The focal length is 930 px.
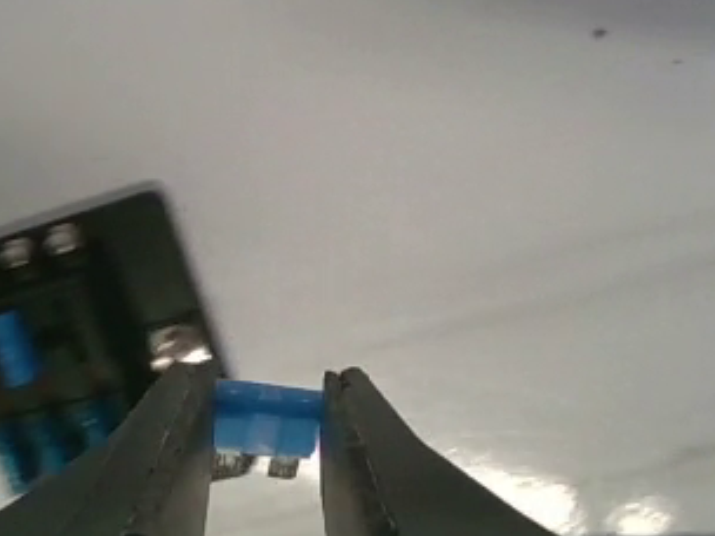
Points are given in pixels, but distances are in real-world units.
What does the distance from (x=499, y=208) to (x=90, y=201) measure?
0.363 ft

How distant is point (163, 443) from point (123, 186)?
0.516 feet

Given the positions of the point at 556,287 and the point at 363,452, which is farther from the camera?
the point at 556,287

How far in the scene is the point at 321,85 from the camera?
234 mm

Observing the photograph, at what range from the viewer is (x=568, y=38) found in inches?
8.75

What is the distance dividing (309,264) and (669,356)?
95mm

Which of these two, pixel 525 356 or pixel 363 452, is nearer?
pixel 363 452

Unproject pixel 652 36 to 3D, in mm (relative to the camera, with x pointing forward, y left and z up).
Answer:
(219, -68, 54)

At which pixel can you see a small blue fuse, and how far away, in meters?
(269,417), 0.146 meters

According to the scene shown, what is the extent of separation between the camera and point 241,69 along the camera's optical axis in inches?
9.28

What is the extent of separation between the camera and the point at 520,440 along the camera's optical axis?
0.825ft

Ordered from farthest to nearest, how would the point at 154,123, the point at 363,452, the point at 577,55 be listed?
the point at 154,123, the point at 577,55, the point at 363,452

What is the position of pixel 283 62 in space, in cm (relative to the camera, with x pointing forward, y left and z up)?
(23.4, 1.9, 5.2)

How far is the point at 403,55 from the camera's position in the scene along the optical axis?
0.751 feet

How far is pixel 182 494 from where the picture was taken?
0.107 metres

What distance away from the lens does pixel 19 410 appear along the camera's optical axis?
0.819 ft

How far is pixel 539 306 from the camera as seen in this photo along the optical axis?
241 mm

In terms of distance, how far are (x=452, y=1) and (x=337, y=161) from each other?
0.048 m
